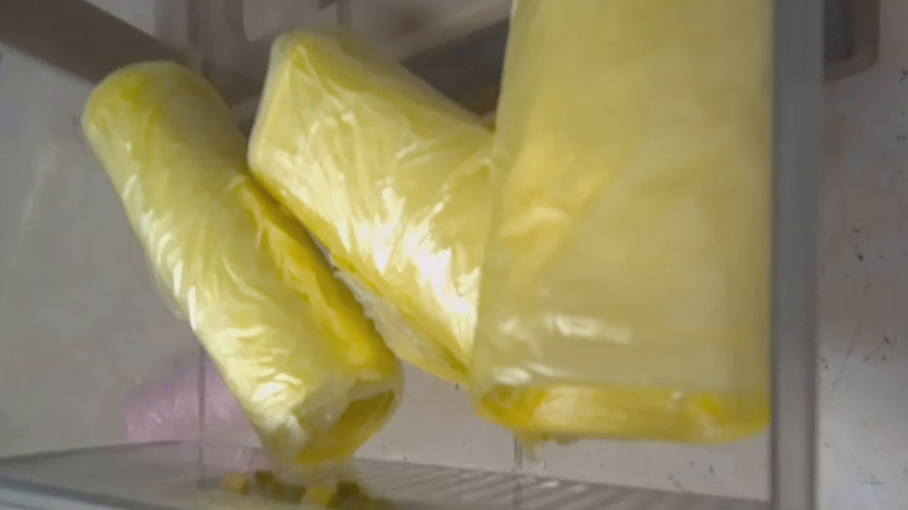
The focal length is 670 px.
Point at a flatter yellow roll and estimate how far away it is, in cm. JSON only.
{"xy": [310, 367], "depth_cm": 13.7}
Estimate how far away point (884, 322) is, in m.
0.186
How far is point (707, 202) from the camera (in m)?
0.091
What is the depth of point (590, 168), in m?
0.096
